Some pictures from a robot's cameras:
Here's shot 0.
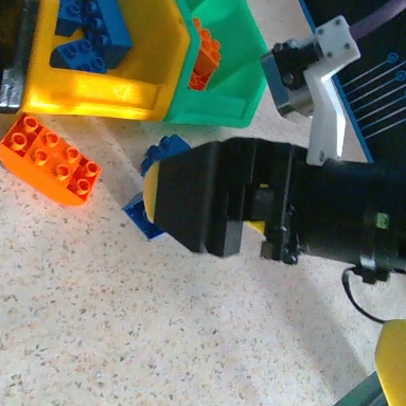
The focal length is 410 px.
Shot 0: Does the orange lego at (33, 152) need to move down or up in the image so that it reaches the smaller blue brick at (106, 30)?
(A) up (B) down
A
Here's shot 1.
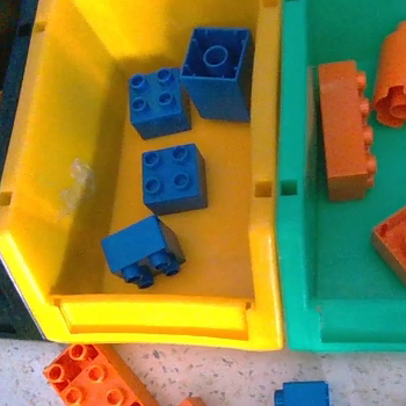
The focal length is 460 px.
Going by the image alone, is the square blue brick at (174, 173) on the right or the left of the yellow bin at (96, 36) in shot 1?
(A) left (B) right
B
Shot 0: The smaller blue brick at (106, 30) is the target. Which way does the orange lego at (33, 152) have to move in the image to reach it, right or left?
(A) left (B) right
B
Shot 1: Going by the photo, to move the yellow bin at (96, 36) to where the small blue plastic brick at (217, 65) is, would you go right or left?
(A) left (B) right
B
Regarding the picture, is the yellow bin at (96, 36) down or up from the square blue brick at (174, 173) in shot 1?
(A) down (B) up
B
